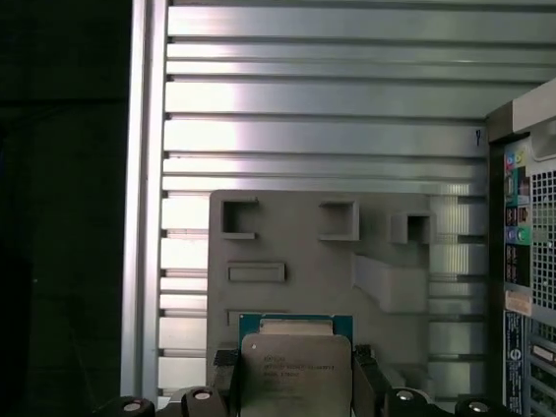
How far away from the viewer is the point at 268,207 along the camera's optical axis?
1.266ft

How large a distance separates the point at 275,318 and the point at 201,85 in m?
0.300

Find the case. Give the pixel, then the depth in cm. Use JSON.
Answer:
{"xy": [549, 267], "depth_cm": 31.3}

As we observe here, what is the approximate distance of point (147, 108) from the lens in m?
0.399

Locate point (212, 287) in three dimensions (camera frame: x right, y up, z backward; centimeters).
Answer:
(-6.5, -7.7, -38.1)

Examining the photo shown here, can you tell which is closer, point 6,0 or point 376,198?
point 376,198

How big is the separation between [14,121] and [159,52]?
3.660 ft

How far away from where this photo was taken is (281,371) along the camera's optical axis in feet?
0.487

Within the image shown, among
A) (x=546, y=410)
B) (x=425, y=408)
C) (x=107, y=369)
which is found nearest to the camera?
(x=425, y=408)

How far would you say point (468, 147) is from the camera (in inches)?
15.60

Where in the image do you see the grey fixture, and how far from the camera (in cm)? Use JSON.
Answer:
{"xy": [303, 238], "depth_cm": 38.4}

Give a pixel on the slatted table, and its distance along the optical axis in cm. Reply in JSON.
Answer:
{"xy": [303, 90], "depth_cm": 39.8}

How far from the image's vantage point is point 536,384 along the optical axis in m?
0.351

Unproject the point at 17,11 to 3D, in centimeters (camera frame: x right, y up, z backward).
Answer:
(-85.7, 64.8, -126.1)

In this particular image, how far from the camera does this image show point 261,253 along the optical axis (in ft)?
1.257

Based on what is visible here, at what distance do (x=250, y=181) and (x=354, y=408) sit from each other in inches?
10.89

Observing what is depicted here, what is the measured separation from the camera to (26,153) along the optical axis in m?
1.239

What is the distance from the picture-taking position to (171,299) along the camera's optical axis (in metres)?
0.388

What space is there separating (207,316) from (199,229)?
86 mm

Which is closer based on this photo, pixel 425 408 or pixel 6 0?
pixel 425 408
